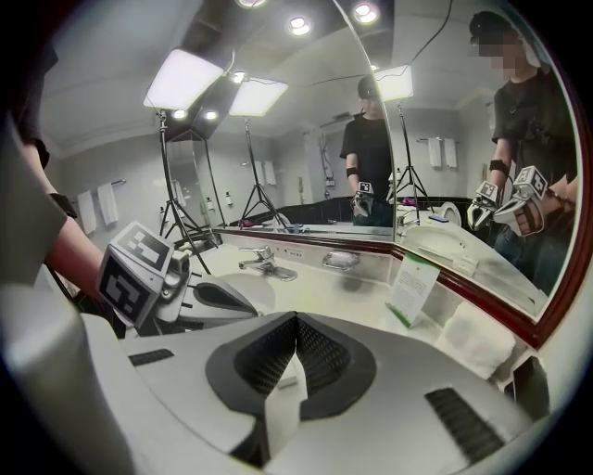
Question: camera to pixel (302,150) distance pls
(in centimetres) Leave out the unit.
Answer: 188.4

Question: Measure how far pixel (295,328) and pixel (302,150) are from each other. (in centimetres) Leave out the unit.
Answer: 228.5

Question: is pixel (176,301) closer than 7 centimetres to the camera
Answer: No

Question: Length of the straight line joining pixel (257,218) and pixel (296,267), in centimetres? Leave out the unit.
Answer: 165.4

Question: What's farther from the viewpoint: pixel (257,218) or pixel (296,267)?
Answer: pixel (257,218)

